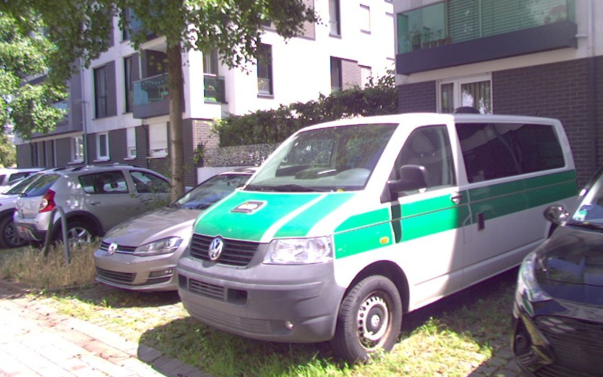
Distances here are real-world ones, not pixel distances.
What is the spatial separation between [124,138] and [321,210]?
803 inches

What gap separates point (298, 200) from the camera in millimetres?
3977

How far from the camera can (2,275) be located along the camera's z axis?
27.0ft

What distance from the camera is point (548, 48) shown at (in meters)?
9.13

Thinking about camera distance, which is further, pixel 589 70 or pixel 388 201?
pixel 589 70

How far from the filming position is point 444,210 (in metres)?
4.45

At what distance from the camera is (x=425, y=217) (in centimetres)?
426

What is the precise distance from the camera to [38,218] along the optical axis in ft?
31.9

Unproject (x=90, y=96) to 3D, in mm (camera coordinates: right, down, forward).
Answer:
(-9443, -4066, 24878)

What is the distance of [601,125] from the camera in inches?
344

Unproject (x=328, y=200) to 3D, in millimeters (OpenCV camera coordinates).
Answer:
(214, 83, 3855)

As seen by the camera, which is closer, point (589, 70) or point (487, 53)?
point (589, 70)

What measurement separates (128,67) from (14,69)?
4.34 m

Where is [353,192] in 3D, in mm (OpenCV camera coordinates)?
(394, 32, 3838)

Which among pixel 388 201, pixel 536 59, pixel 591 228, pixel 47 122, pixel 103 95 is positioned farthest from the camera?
pixel 103 95

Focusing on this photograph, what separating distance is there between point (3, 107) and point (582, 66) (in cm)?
1630

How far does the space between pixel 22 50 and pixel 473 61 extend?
49.9 feet

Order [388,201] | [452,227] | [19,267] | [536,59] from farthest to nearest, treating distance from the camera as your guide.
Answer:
1. [536,59]
2. [19,267]
3. [452,227]
4. [388,201]

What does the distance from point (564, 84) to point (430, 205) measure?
649 cm

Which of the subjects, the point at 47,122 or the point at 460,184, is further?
the point at 47,122

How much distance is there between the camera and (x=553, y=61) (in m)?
9.26

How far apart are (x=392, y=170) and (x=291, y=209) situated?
822 millimetres

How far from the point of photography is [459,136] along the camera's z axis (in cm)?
477
